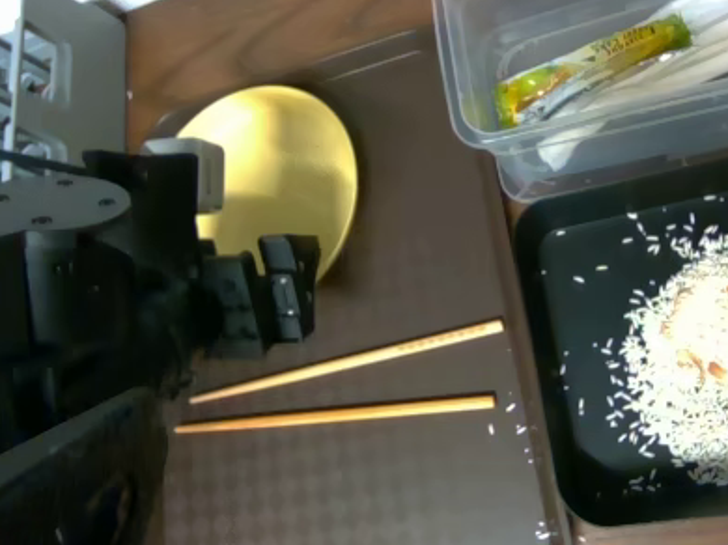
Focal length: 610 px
Operator: What forward advance puts the fingertips level with the thin wooden chopstick at (x=484, y=329)? I need it in centimetres.
Robot: 26.1 centimetres
Operator: distance left right from fingers to the thin wooden chopstick at (x=484, y=329)? I need it in centimetres.
Robot: right 1.7 centimetres
